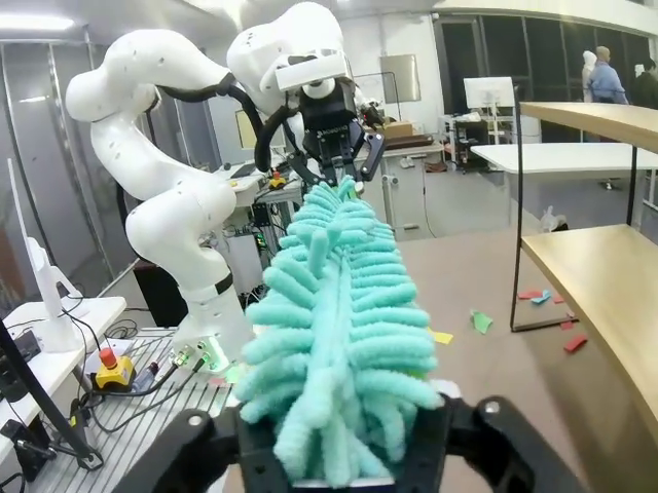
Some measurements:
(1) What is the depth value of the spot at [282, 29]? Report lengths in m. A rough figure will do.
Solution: From the viewpoint of this photo, the spot at [282, 29] is 0.5 metres away.
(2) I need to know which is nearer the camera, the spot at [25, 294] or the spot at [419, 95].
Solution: Between the spot at [419, 95] and the spot at [25, 294], the nearer to the camera turns out to be the spot at [25, 294].
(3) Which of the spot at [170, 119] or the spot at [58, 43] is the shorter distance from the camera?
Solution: Of the spot at [170, 119] and the spot at [58, 43], nearest the camera position is the spot at [58, 43].
